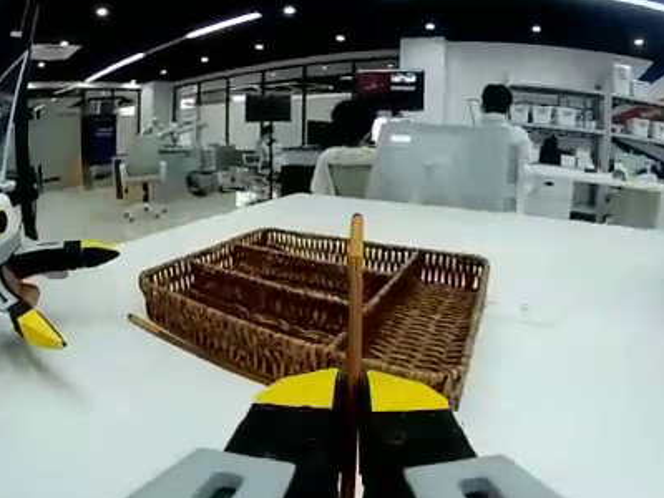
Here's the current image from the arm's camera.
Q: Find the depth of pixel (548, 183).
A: 231.4 cm.
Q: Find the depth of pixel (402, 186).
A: 113.7 cm.
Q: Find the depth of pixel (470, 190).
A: 101.0 cm.
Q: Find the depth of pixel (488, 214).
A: 97.0 cm.
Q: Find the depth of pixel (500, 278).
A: 51.0 cm.
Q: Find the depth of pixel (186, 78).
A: 473.9 cm.
